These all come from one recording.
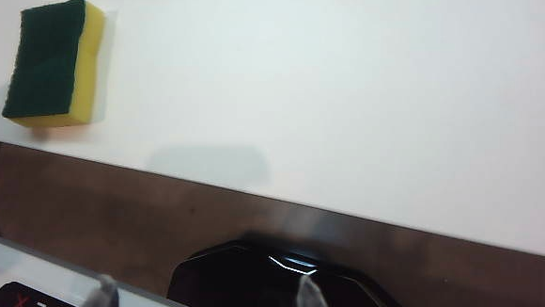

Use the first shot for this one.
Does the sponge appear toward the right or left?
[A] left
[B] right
A
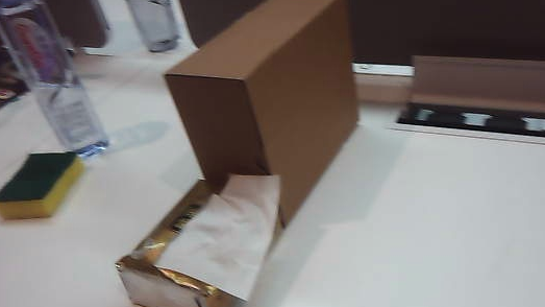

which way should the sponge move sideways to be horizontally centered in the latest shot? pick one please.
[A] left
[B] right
B
